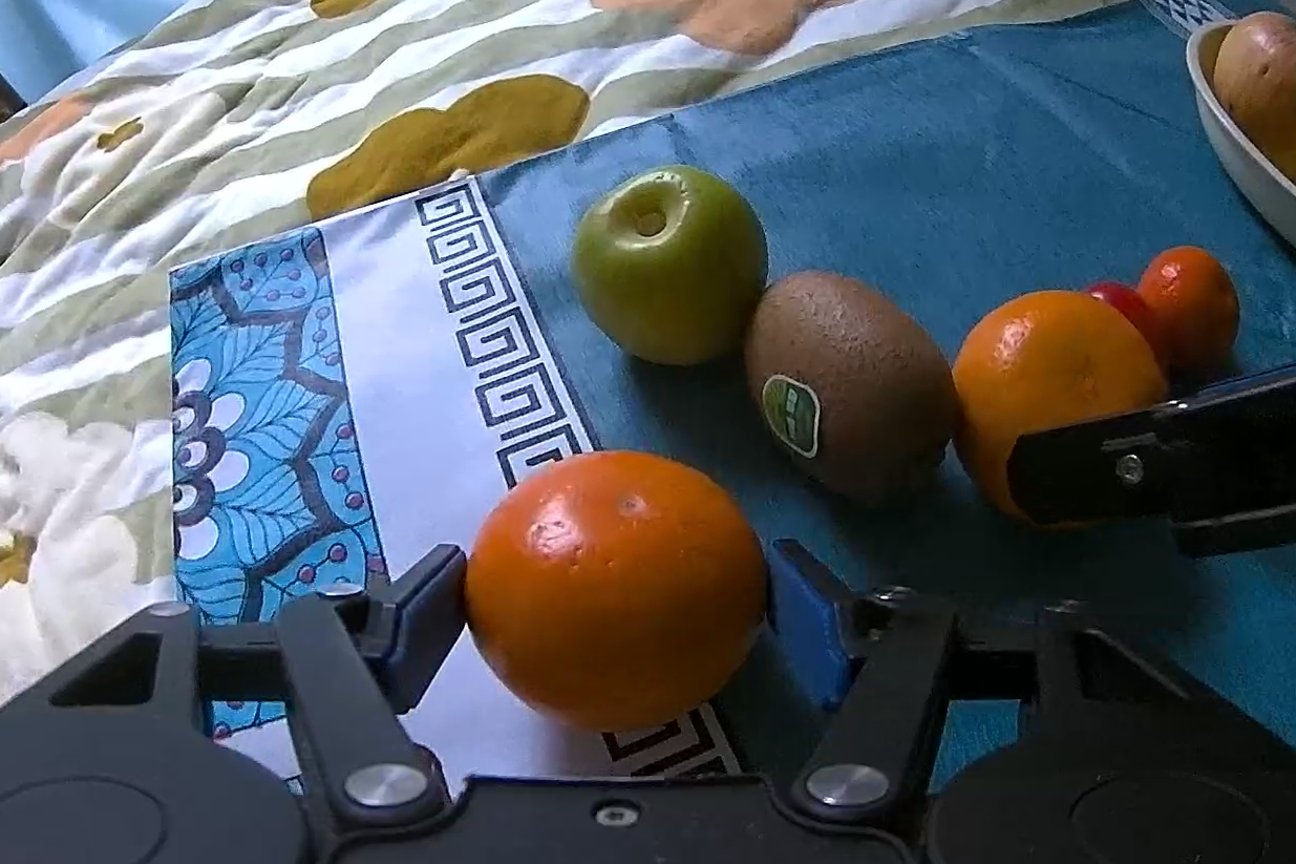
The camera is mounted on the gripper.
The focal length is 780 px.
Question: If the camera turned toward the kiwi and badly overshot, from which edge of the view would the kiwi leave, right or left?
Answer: Left.

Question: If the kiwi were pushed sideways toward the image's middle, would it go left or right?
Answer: Left.

